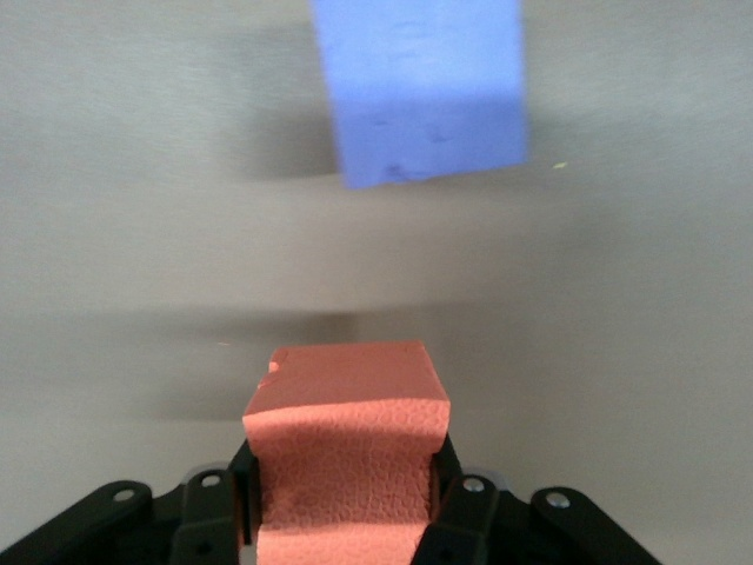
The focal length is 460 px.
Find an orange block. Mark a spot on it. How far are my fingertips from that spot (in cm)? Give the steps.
Where the fingertips would meet: pixel (351, 460), depth ≈ 16.4 cm
Orange block: pixel (346, 423), depth ≈ 12.8 cm
Forward = object depth − fingertip depth = 12.8 − 16.4 = -3.6 cm
Right of the fingertips ≈ 0.1 cm
Down from the fingertips ≈ -2.4 cm
Straight-line distance = √(forward² + right² + down²) = √((-3.6)² + 0.1² + (-2.4)²) = 4.3 cm
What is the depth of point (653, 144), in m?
0.212
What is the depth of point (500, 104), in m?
0.146
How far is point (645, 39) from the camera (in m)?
0.196
